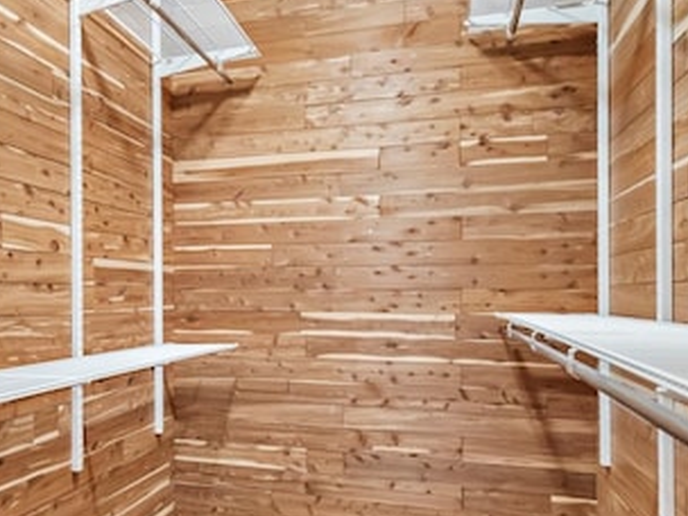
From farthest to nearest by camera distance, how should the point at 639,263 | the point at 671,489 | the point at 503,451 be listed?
the point at 503,451
the point at 639,263
the point at 671,489

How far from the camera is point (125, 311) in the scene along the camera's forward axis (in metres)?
1.96

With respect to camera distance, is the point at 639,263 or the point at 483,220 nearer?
the point at 639,263

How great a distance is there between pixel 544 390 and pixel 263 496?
45.1 inches

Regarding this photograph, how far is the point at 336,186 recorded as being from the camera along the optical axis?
7.34 ft

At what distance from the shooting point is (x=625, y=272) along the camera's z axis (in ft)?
5.95

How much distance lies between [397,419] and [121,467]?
3.40ft

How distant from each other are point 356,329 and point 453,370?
39cm

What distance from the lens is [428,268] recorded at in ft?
7.08

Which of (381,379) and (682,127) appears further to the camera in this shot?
(381,379)

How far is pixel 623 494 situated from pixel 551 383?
1.40 ft

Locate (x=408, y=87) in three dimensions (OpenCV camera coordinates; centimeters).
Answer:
(22, -62, 223)

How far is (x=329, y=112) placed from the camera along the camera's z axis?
7.48 ft

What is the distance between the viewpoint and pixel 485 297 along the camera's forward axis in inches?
83.2

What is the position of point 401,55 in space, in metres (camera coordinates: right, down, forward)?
(0.19, -0.74, 2.25)

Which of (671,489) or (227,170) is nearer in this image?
(671,489)

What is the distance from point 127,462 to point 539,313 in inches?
62.3

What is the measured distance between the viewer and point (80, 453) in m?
1.60

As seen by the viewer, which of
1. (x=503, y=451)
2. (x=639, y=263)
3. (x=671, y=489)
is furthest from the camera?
(x=503, y=451)

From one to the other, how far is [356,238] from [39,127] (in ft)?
3.81

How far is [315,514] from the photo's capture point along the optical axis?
2.12m

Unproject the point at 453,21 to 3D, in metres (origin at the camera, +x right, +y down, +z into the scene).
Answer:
(0.37, -0.83, 2.22)

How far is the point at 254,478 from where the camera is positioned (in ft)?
7.15
